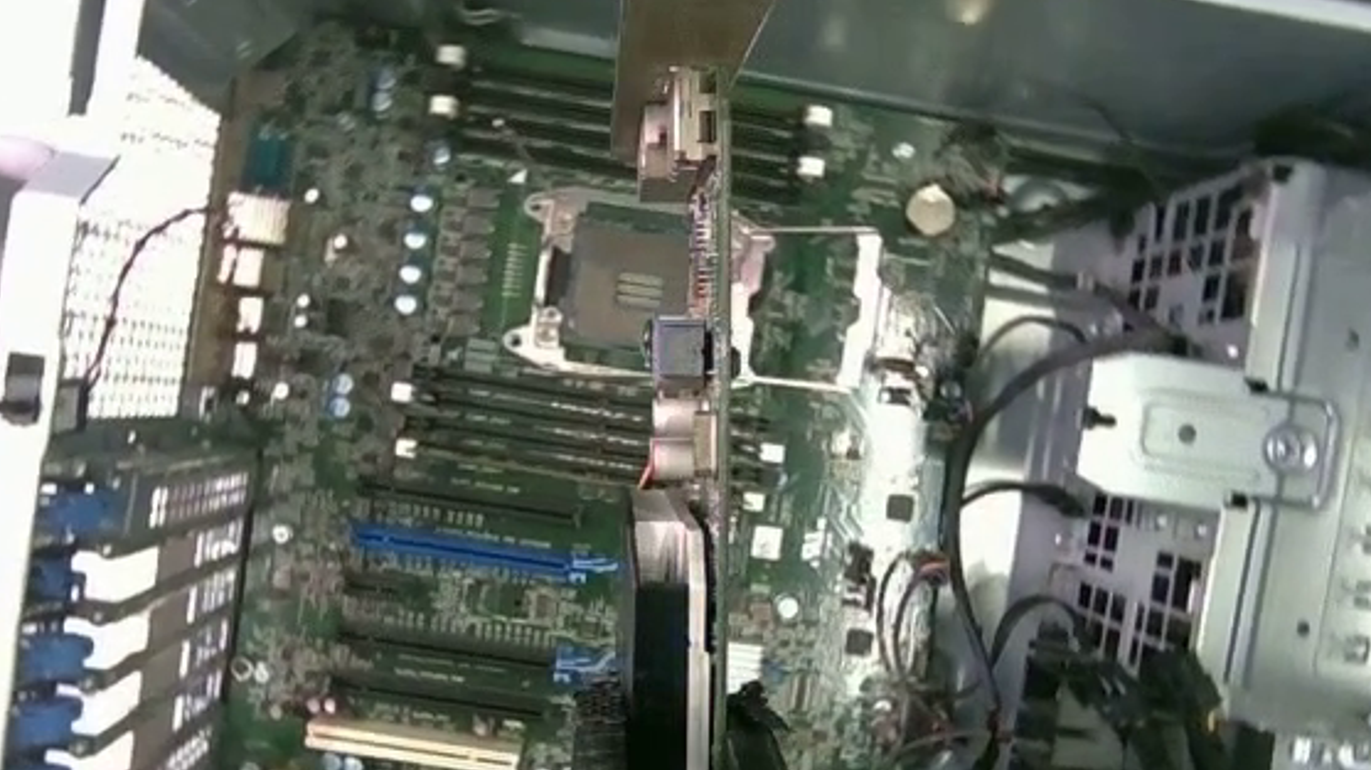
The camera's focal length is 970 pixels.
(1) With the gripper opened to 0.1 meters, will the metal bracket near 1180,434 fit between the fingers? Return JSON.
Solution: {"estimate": true}
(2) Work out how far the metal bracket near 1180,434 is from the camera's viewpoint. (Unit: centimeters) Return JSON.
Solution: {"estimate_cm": 32.6}
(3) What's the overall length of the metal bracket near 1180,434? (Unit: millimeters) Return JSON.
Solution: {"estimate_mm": 86}
